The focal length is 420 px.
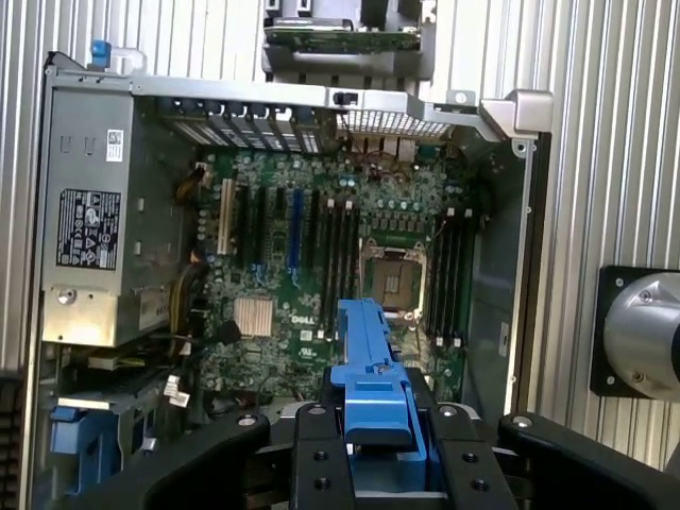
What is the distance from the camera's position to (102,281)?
34.4 cm

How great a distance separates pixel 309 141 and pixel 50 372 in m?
0.323

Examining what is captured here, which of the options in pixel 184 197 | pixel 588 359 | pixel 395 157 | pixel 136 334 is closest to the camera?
pixel 136 334

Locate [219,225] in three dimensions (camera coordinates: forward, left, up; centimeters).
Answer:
(47.6, 13.7, 3.8)

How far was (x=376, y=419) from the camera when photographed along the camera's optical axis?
108 millimetres

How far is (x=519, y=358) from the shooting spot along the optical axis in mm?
339

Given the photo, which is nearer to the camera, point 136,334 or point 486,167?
point 136,334

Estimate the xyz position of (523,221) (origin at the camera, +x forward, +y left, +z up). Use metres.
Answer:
(0.337, -0.149, 0.031)

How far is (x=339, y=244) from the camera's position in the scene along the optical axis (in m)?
0.486

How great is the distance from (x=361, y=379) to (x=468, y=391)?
0.391 m

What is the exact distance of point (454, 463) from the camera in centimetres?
8.3

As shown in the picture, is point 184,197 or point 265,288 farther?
point 265,288

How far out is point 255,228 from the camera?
1.598 ft

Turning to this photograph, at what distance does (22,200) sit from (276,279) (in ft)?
1.102

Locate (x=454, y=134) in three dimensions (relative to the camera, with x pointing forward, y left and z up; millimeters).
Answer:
(415, -114, 125)

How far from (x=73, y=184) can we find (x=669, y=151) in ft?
2.104

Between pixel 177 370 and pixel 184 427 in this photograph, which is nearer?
pixel 177 370

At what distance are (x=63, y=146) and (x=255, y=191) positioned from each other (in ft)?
0.645

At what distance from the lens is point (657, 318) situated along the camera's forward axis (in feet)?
1.460

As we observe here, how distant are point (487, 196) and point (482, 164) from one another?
0.039 m

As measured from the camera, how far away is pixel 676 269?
508 millimetres

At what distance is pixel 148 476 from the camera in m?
0.081

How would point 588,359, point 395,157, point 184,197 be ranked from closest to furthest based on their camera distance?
point 184,197 < point 395,157 < point 588,359
